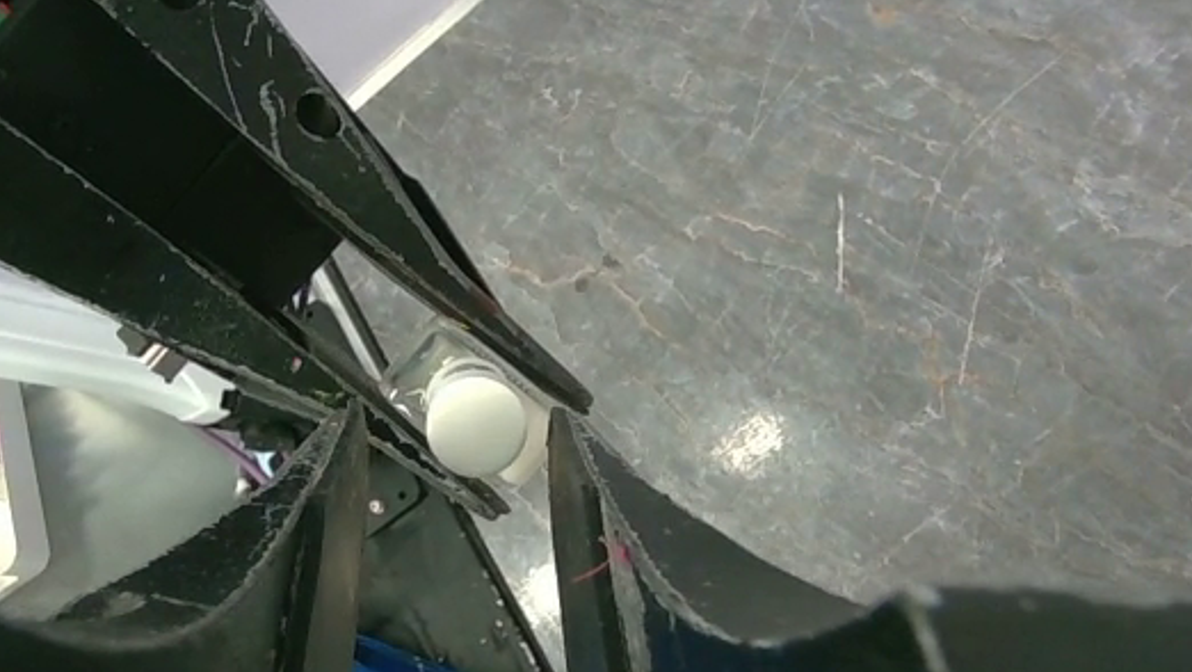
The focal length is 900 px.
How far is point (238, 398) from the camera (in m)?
0.555
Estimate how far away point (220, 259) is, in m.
0.203
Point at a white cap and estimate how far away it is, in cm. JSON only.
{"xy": [478, 414], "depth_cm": 14.1}
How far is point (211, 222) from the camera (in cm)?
19.6
